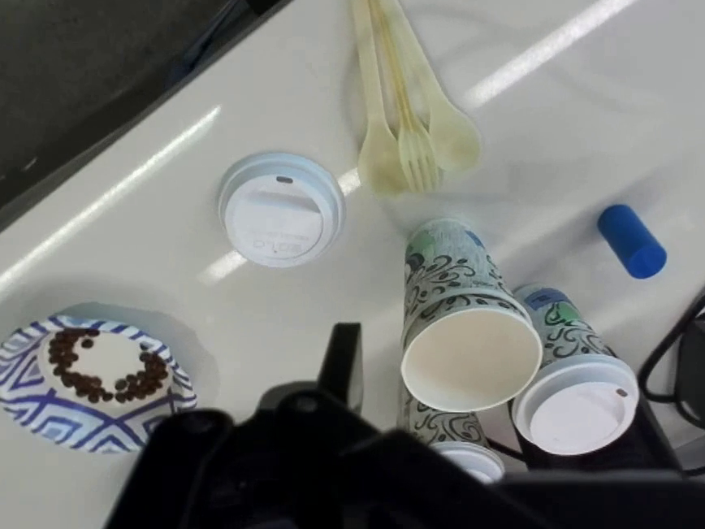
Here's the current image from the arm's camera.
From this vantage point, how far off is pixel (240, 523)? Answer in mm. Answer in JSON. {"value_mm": 116}
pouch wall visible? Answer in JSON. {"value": false}
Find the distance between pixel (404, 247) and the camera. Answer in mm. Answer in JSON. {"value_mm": 469}
